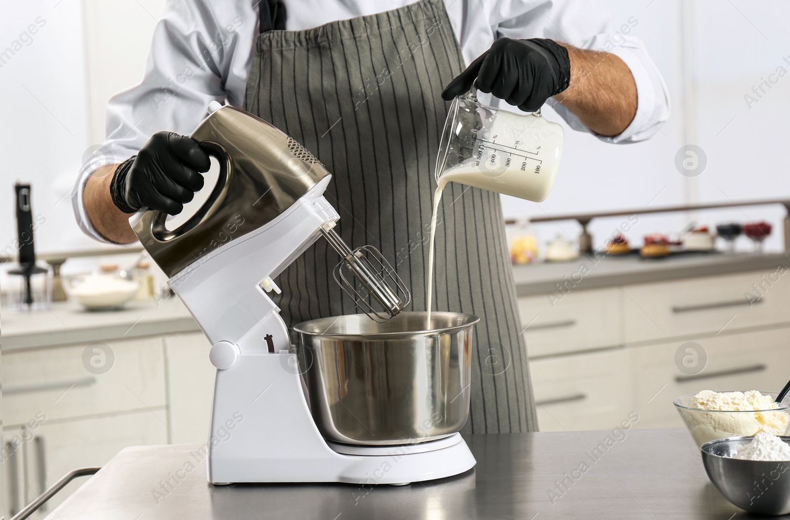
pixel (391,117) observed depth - 1.4 metres
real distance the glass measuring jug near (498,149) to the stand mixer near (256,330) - 0.3 metres
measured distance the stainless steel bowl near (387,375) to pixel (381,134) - 0.4 metres
